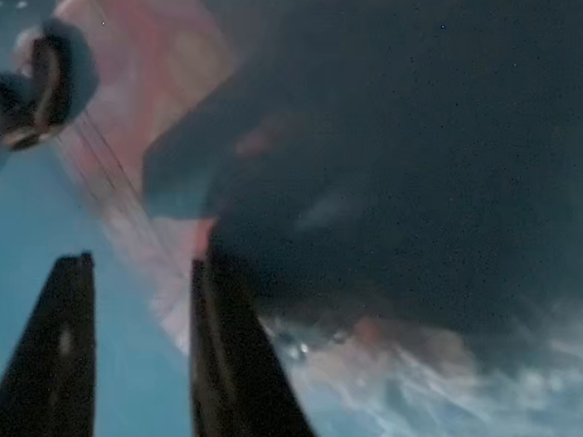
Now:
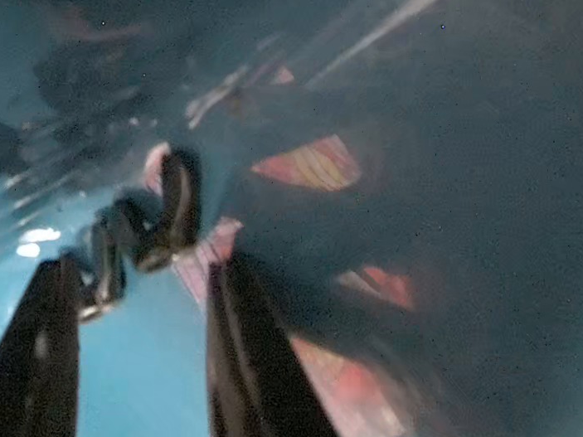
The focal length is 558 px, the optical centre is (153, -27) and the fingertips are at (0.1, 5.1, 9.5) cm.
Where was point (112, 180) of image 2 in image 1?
out of view
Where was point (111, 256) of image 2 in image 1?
out of view
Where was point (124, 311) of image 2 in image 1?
out of view
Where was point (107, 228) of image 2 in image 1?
out of view
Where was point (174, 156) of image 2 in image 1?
[44, 40]
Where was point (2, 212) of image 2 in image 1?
out of view
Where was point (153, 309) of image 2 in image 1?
[23, 187]
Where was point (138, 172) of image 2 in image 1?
[9, 55]
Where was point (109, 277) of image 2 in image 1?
out of view
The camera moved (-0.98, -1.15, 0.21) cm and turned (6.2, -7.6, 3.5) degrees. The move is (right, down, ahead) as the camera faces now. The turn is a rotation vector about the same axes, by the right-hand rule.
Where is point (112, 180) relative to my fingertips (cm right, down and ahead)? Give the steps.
Same point in image 1: out of view, so can't triangulate
Depth by eye ~ 10.9 cm
Right of the camera ~ -0.8 cm
Down from the camera ~ 3.8 cm
Offset = (right, down, depth) - fingertips = (-0.8, 3.8, 10.9) - (0.1, 5.1, 9.5) = (-0.9, -1.3, 1.4) cm
Would the fingertips close on that exact spot? no
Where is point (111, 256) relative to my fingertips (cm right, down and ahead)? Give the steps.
Same point in image 1: out of view, so can't triangulate
Depth by eye ~ 11.1 cm
Right of the camera ~ -0.8 cm
Down from the camera ~ 5.3 cm
Offset = (right, down, depth) - fingertips = (-0.8, 5.3, 11.1) - (0.1, 5.1, 9.5) = (-0.9, 0.2, 1.6) cm
Would the fingertips close on that exact spot? maybe
